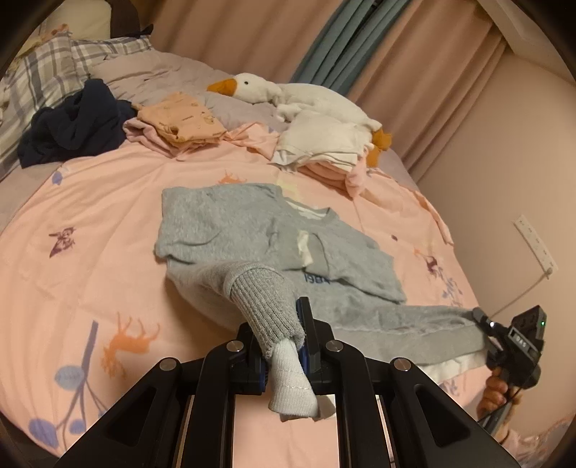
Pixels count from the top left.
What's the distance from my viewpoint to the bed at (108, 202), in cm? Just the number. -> 26.4
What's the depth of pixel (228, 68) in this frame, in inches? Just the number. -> 38.2
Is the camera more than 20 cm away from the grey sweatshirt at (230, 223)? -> Yep.
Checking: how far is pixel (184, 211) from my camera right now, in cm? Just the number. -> 30.5
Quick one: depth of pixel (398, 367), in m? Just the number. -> 0.063
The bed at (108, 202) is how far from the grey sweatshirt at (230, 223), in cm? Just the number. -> 21.2
